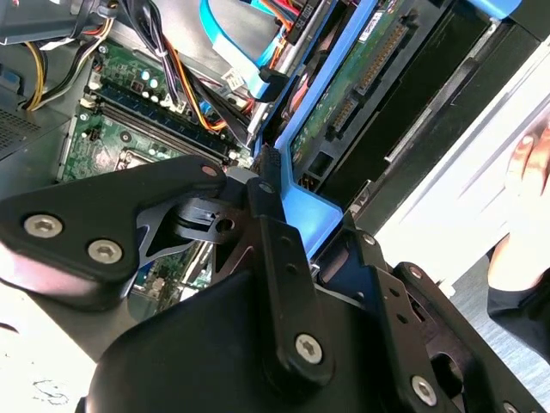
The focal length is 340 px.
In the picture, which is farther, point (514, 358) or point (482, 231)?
point (514, 358)

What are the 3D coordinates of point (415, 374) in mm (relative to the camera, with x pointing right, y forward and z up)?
(29, 69, -35)

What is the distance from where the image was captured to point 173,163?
10.2 centimetres

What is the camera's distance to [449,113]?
0.603 feet

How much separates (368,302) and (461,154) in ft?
1.17

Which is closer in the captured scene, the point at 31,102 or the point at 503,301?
the point at 31,102

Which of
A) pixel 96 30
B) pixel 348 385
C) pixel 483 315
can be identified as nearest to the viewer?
pixel 348 385

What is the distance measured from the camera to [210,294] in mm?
71

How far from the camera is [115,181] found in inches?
3.32

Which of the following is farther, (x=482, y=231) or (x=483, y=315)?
(x=483, y=315)

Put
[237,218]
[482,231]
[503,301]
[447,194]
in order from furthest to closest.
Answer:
[503,301] → [482,231] → [447,194] → [237,218]

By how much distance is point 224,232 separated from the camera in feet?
0.36

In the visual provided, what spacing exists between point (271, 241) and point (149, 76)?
0.957 ft

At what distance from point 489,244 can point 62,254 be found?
509 mm

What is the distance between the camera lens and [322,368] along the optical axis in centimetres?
6.1

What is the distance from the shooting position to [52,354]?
0.06 m

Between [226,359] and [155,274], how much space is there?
1.336 feet

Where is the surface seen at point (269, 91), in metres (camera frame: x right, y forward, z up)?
(-0.002, 0.147, 0.049)

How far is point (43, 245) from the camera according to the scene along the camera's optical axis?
61 mm

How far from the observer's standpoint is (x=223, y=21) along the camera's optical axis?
0.32 m

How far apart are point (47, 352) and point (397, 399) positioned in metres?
0.07

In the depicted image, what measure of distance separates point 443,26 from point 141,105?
0.29 m

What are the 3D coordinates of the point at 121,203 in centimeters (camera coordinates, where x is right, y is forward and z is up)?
(-3.5, 7.9, 0.0)
